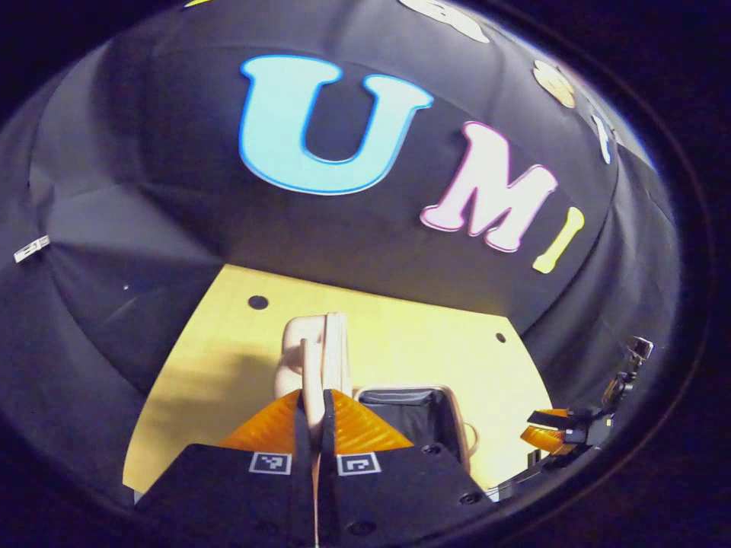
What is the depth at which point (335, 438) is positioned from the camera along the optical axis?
0.079 m

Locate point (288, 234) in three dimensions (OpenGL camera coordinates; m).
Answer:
(-0.168, 0.103, -0.516)

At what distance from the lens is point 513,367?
2.197 ft

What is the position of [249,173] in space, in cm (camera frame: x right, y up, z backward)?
(-21.0, 22.2, -38.7)

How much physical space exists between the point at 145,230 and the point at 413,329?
30.37 inches

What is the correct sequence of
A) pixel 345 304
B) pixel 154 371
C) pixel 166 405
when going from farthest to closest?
1. pixel 345 304
2. pixel 154 371
3. pixel 166 405

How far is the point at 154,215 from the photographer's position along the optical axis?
402mm

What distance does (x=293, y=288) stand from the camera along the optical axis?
2.107ft

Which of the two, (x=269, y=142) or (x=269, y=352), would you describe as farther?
(x=269, y=352)

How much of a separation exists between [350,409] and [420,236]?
48.8 centimetres

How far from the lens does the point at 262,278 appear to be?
0.634 m

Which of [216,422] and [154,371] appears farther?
[154,371]

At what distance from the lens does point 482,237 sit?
553 mm

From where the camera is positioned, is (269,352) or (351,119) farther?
(269,352)

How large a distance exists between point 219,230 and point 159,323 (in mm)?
334

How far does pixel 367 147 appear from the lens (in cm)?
36.7

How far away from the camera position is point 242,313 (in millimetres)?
512

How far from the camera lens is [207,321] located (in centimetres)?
45.0

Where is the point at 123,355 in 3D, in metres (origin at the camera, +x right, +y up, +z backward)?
(-0.576, -0.232, -0.340)

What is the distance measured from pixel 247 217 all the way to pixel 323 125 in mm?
277

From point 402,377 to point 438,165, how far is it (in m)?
0.516

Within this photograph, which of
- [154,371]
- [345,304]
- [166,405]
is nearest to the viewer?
[166,405]

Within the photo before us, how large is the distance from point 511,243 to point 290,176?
567 mm
